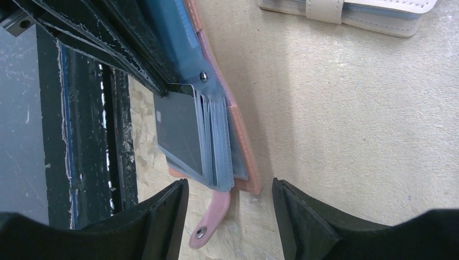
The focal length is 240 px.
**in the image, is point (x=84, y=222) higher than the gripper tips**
no

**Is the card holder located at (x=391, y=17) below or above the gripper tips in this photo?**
above

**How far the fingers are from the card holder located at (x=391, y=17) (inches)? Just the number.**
5.5

